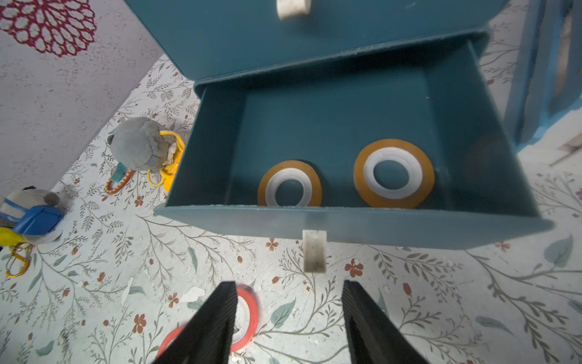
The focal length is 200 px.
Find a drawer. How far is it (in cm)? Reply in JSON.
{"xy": [310, 112], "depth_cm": 18.9}
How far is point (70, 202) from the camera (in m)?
0.369
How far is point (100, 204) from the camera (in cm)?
34.8
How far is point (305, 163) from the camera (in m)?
0.168
